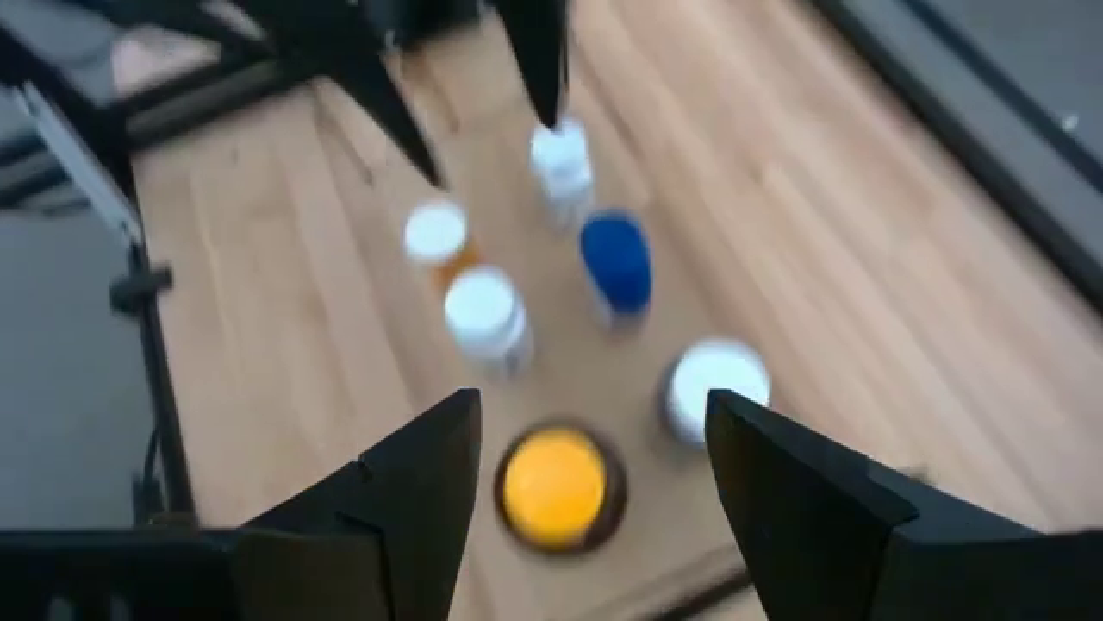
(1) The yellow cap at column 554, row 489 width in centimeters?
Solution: 4.7 centimeters
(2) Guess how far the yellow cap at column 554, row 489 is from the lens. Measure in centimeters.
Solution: 26.0 centimeters
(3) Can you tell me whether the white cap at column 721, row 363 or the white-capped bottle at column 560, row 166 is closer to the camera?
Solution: The white cap
